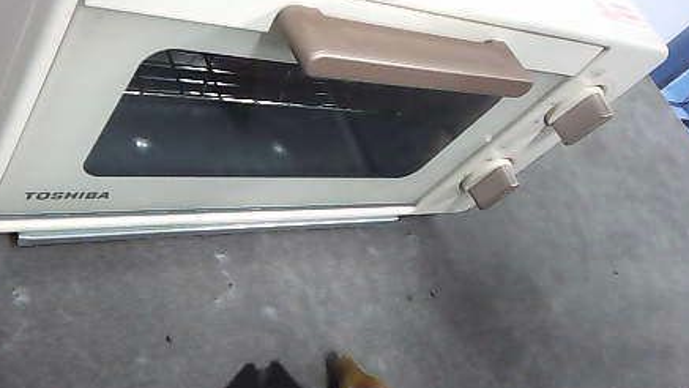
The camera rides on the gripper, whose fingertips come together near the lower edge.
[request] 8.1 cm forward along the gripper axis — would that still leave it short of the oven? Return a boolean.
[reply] True
